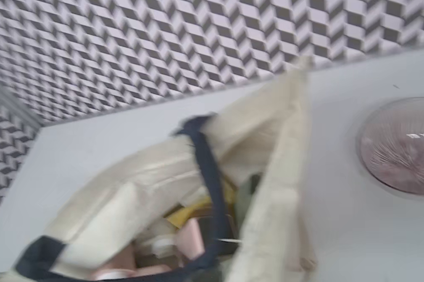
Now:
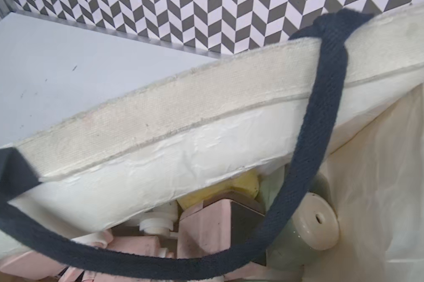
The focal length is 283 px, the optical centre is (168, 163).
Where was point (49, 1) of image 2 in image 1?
[63, 108]
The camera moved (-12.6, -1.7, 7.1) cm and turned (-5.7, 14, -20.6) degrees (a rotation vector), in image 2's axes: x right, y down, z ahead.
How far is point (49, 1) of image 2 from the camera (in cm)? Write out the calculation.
Same point in image 1: (63, 108)
Lens distortion: small, but non-square pixels can throw off triangulation
Depth: about 58.5 cm
